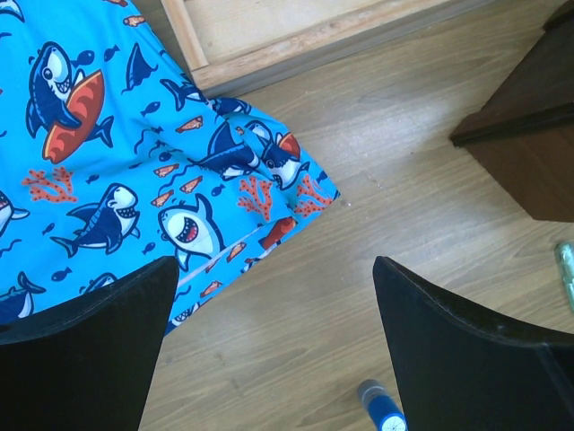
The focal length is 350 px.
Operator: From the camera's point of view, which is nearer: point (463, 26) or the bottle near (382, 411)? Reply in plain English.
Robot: The bottle near (382, 411) is closer to the camera.
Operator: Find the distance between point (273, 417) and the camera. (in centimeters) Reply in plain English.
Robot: Maybe 35.3 centimeters.
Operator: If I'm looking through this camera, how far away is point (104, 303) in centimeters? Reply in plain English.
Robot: About 9.4 centimeters from the camera.
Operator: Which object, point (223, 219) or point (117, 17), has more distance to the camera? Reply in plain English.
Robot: My answer is point (223, 219).
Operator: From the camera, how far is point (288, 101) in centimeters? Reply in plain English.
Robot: The camera is 34.2 centimeters from point (288, 101).
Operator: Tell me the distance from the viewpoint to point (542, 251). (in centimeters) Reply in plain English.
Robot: I'd say 38.4 centimeters.
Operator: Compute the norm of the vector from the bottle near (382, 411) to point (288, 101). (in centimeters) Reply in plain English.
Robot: About 30.1 centimeters, straight-line.
